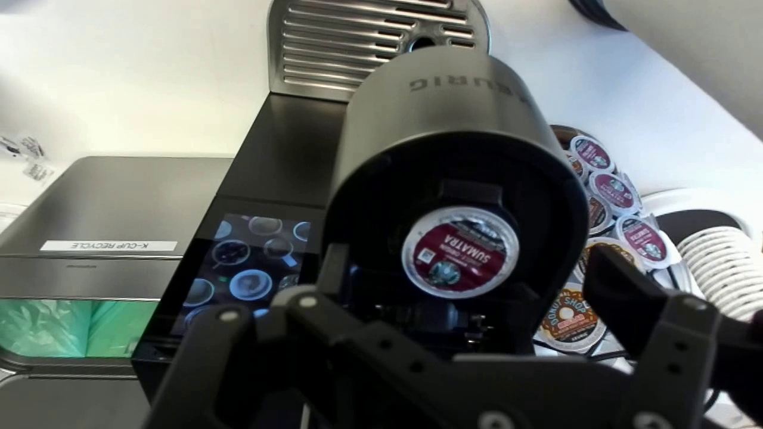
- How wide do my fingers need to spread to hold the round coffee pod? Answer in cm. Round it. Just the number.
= 5
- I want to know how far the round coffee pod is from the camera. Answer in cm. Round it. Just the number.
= 19
